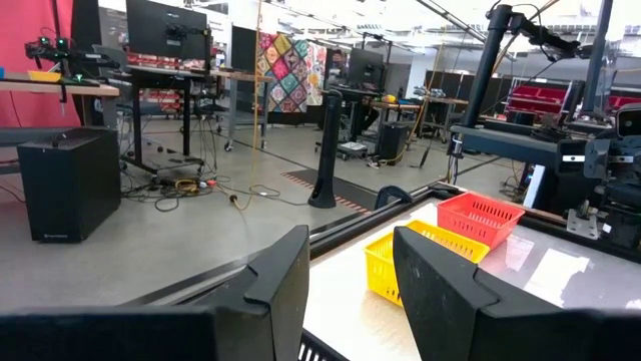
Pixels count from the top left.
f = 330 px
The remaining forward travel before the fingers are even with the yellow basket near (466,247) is 11.5 in.
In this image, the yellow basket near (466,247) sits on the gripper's right.
